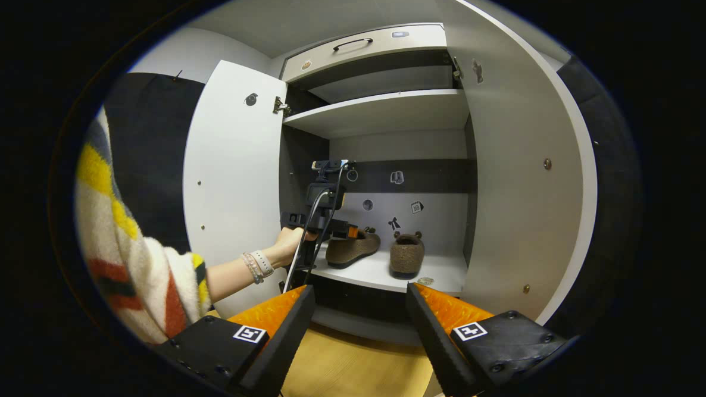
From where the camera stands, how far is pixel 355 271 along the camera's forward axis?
0.445 metres

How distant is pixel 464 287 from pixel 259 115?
0.645m

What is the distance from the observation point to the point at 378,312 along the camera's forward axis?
0.452m

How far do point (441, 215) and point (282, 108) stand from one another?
61.8 cm

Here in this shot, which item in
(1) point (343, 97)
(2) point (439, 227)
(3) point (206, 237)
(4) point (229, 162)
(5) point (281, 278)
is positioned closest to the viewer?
(3) point (206, 237)

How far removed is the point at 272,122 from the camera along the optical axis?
1.457 ft

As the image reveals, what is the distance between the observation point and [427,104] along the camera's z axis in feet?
1.201

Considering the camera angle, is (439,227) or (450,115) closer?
(450,115)

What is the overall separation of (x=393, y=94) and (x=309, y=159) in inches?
14.77

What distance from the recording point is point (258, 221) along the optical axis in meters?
0.426

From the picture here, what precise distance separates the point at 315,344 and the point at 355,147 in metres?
0.790

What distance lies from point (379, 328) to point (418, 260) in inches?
9.34

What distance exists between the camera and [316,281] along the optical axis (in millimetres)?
616

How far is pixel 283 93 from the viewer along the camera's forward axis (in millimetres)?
458

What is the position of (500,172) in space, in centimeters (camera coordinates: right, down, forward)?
(17.7, -3.7, 17.4)

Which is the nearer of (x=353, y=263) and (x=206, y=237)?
(x=206, y=237)

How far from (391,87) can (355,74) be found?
15.7 cm

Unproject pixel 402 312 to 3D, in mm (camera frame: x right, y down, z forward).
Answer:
(143, 376, 444)

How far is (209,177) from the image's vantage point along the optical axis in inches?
12.09

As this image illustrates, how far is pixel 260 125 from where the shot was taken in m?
0.410

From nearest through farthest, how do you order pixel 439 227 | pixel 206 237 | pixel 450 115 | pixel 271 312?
pixel 271 312 → pixel 206 237 → pixel 450 115 → pixel 439 227

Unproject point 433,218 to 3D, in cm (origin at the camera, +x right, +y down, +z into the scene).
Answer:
(26.4, 7.4, 57.6)
